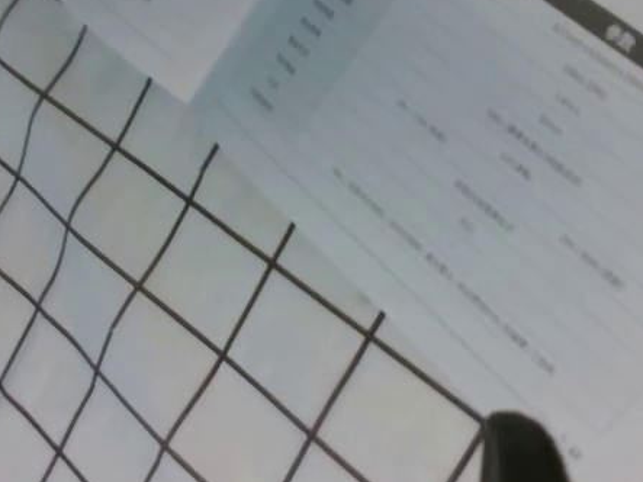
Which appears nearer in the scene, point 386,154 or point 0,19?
point 386,154

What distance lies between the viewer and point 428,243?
0.959 feet

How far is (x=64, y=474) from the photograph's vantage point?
1.246 feet

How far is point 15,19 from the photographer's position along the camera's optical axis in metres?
0.43

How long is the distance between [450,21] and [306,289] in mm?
106

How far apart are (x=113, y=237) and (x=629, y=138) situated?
0.21 meters

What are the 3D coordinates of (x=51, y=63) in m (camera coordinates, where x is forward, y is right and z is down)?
(0.410, -0.126, -0.083)

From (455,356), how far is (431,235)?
4.0 centimetres

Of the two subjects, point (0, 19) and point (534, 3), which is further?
point (0, 19)

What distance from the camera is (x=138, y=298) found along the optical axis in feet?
1.20

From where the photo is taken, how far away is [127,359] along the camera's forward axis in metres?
0.37

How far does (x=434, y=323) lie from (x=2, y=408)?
0.734 ft

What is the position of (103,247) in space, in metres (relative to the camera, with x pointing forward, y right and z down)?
(0.379, -0.094, 0.003)

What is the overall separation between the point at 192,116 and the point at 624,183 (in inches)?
6.83

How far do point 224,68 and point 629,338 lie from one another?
0.592ft

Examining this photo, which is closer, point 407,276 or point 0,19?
point 407,276

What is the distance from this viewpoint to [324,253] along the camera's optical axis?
315 millimetres

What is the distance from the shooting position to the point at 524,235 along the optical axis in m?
0.28

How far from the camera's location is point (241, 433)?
0.33 m

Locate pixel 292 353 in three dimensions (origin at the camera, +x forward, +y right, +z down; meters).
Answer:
(0.321, -0.011, 0.041)

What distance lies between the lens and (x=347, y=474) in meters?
0.30
